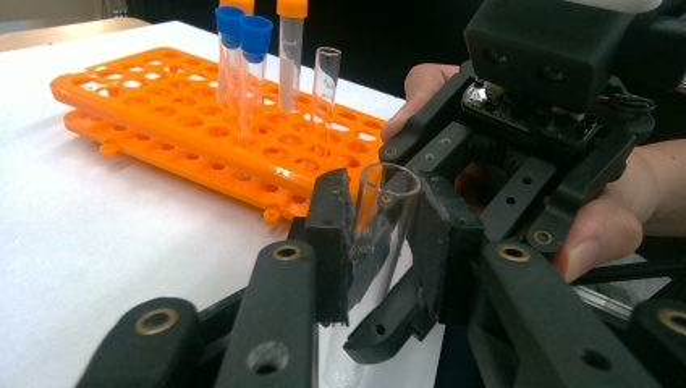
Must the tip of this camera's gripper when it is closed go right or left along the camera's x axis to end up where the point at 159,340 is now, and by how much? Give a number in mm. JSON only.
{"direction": "left", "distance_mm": 38}

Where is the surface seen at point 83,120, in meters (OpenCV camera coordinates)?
(-0.198, -0.056, 0.266)

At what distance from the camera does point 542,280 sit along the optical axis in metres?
0.06

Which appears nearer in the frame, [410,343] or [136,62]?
[410,343]

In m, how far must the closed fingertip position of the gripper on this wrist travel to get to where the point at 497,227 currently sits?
0.05

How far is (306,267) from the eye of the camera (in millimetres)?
67

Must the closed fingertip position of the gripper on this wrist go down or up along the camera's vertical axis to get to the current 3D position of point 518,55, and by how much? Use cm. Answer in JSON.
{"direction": "up", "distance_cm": 5.3}

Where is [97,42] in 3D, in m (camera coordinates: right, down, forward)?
(-0.304, -0.188, 0.433)

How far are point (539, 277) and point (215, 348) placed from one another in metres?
0.06

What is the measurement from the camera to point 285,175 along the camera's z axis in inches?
8.75

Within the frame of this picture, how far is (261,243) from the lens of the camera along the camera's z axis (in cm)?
23.7

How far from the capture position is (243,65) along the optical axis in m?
0.19

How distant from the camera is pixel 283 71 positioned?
265mm

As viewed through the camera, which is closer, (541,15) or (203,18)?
(541,15)

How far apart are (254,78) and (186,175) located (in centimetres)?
9.4

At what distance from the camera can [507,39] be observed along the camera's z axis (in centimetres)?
12.6

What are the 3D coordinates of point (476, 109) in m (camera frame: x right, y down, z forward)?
(0.058, -0.037, 0.152)

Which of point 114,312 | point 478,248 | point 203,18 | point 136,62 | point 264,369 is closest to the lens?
point 264,369

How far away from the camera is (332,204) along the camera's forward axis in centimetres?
8.7

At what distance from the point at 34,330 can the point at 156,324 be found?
167 millimetres

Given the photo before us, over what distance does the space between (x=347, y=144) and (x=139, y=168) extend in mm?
161

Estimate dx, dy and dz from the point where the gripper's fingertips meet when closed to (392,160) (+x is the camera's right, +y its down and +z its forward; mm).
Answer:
(11, -16, 36)

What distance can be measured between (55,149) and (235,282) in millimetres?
188

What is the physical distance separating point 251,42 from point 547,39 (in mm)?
135

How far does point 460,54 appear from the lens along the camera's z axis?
94.8cm

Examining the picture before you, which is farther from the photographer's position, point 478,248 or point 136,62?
point 136,62

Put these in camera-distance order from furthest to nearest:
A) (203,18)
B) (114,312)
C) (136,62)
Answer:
(203,18)
(136,62)
(114,312)
